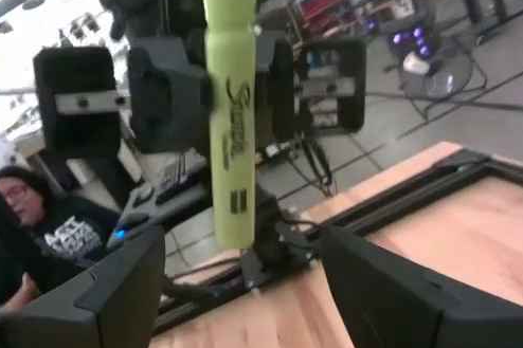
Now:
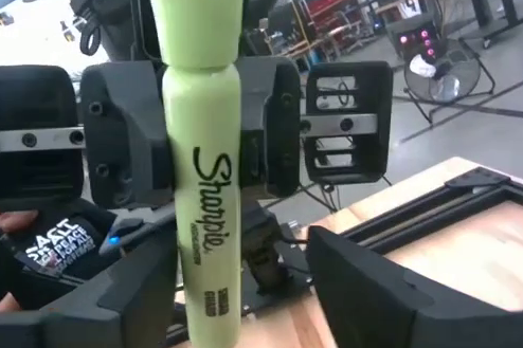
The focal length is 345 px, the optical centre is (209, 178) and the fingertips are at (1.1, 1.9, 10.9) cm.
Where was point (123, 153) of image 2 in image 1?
[161, 107]
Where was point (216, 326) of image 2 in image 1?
[237, 224]
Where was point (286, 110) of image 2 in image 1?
[283, 74]
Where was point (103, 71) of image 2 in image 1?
[144, 44]
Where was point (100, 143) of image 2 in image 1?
[142, 100]
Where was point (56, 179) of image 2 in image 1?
[99, 134]
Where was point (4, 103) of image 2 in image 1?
[66, 74]
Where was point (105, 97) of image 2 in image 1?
[147, 64]
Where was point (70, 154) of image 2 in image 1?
[110, 114]
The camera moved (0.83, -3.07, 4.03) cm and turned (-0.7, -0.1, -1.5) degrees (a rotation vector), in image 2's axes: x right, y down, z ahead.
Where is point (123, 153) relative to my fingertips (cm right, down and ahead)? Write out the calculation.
In image 1: (161, 107)
Lens distortion: small
Without the rotation = (161, 107) rotated by (0.7, 0.1, 1.5) degrees = (163, 101)
Shift in y = 101 - 153 = -52 px
Pixels from centre = 101 - 178 = -77 px
Depth = (focal length × move down - pixels from centre × move ahead) / shift = (345 × (-3.07) - (-77) × 4.03) / (-52) = (-1059.15 - (-310.31)) / (-52) = -748.84 / (-52) = 14.4 cm
Right of the camera = (x - centre x) × depth / focal length = (123 - 209) × 14.4 / 345 = -3.6 cm
Down from the camera = (y - centre y) × depth / focal length = (153 - 178) × 14.4 / 345 = -1.0 cm
Offset = (right, down, depth) - fingertips = (-3.6, -1.0, 14.4) - (1.1, 1.9, 10.9) = (-4.7, -2.9, 3.5) cm
Is that point where the fingertips would close? no
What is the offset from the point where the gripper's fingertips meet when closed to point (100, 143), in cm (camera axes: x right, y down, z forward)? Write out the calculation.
In image 1: (142, 100)
Lens distortion: small
Without the rotation = (142, 100) rotated by (0.7, 0.1, 1.5) degrees = (145, 94)
Shift in y = 94 - 143 = -49 px
Pixels from centre = 94 - 178 = -84 px
Depth = (focal length × move down - pixels from centre × move ahead) / shift = (345 × (-3.07) - (-84) × 4.03) / (-49) = (-1059.15 - (-338.52)) / (-49) = -720.63 / (-49) = 14.7 cm
Right of the camera = (x - centre x) × depth / focal length = (100 - 209) × 14.7 / 345 = -4.6 cm
Down from the camera = (y - centre y) × depth / focal length = (143 - 178) × 14.7 / 345 = -1.5 cm
Offset = (right, down, depth) - fingertips = (-4.6, -1.5, 14.7) - (1.1, 1.9, 10.9) = (-5.7, -3.4, 3.8) cm
Is that point where the fingertips would close? no
